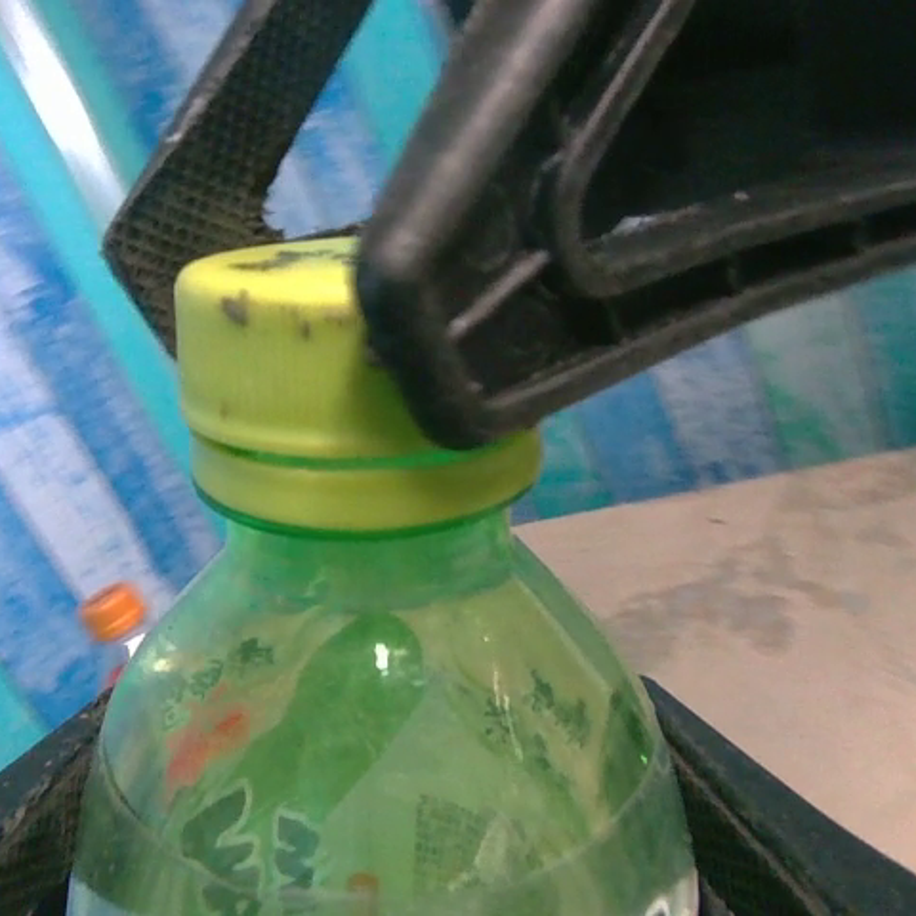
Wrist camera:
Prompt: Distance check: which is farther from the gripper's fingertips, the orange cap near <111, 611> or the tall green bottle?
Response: The orange cap.

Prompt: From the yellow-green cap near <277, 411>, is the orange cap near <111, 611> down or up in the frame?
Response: Down.

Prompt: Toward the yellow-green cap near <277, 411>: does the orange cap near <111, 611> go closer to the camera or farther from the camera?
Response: Closer.

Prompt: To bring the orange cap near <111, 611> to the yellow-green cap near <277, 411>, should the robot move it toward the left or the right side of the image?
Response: Right.

